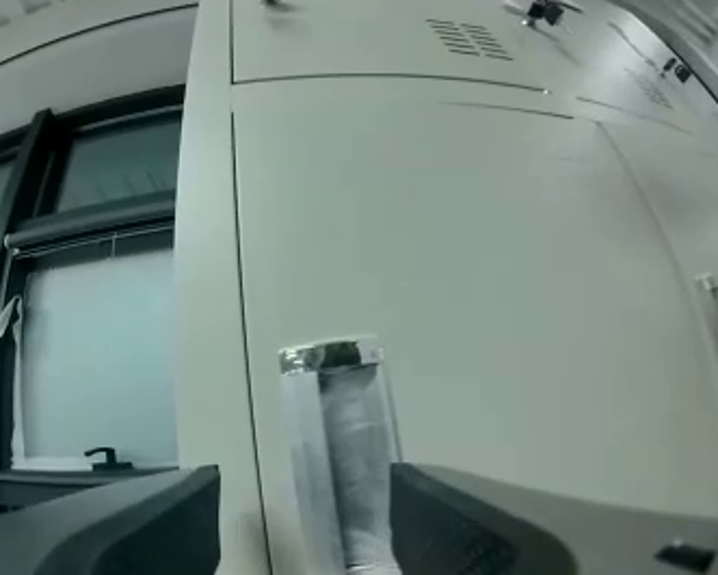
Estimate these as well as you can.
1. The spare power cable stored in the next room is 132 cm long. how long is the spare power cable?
The spare power cable is 132 cm long.
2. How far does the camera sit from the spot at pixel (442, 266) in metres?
Approx. 0.158 meters
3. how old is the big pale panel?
Can't tell from the photo.
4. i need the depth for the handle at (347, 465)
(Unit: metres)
Approx. 0.117 meters
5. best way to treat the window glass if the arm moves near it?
Keep clear, avoid knocking it.
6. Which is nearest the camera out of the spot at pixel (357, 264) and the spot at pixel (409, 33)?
The spot at pixel (357, 264)
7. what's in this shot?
A wrist-camera view looking up at a pale cabinet-like panel with vent slots, with dark gripper fingers at the bottom and a dark-framed window on the left.
